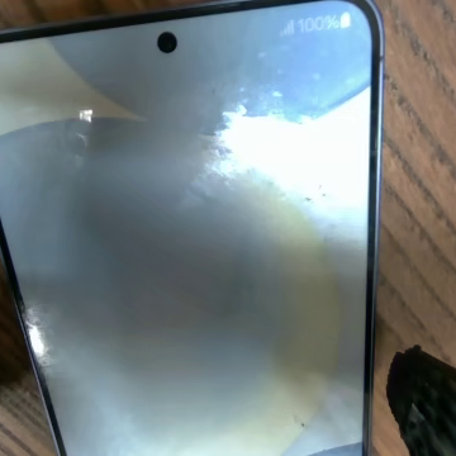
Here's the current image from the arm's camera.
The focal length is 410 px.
How does the arm need to move the fingertips, in the gripper frame, to reach the phone at pixel (x=174, y=127)?
Answer: Right by 0 centimeters, up by 5 centimeters, forward by 1 centimeter
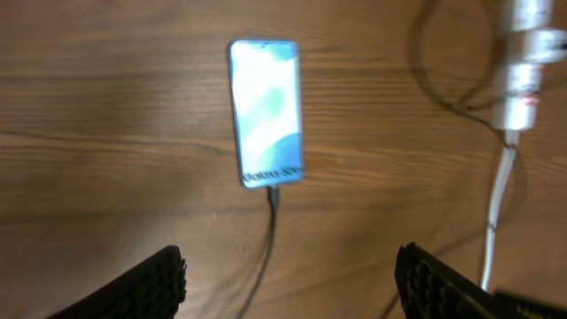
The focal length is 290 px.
How does the arm need to move the fingertips, in the gripper frame, to reach the phone at pixel (x=262, y=58)?
Answer: Left by 2 centimeters, up by 3 centimeters, forward by 25 centimeters
